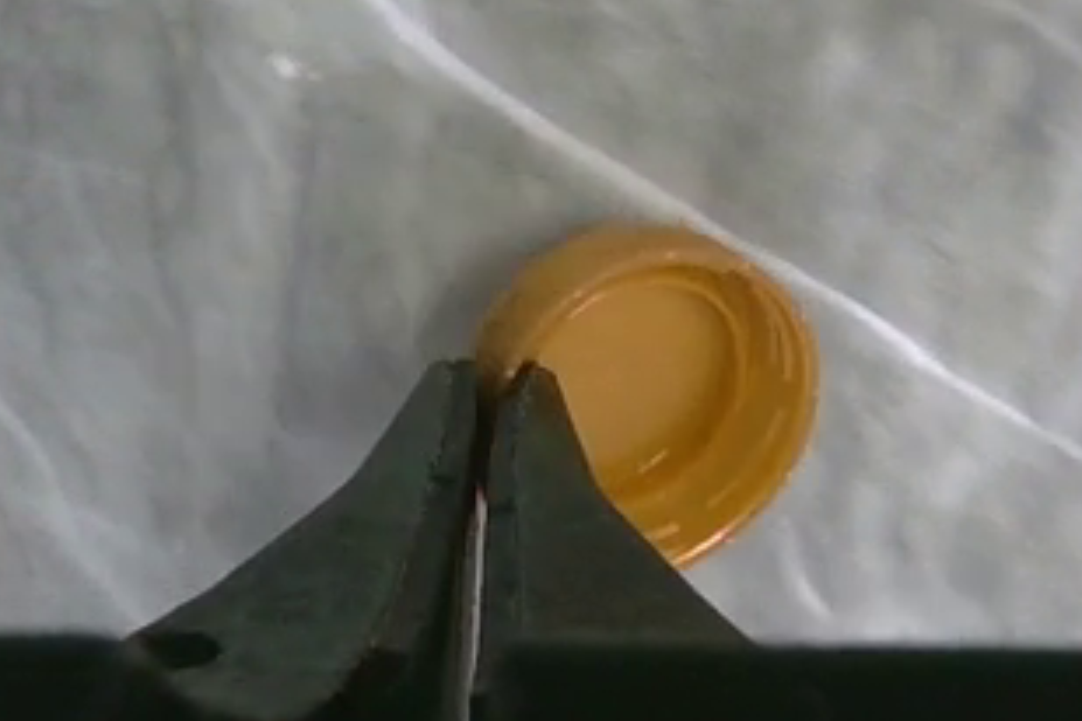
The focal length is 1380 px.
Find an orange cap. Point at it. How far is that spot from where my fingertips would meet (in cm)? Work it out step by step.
Where the fingertips would meet: pixel (488, 398), depth ≈ 14.9 cm
Orange cap: pixel (677, 355), depth ≈ 16.1 cm
Ahead = object depth - fingertip depth = 16.1 - 14.9 = 1.2 cm
Right of the fingertips ≈ 2.2 cm
Down from the fingertips ≈ -0.4 cm
Distance = √(ahead² + right² + down²) = √(1.2² + 2.2² + (-0.4)²) = 2.5 cm
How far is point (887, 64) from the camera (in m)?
0.161
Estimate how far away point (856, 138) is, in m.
0.164
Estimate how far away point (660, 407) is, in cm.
16.3
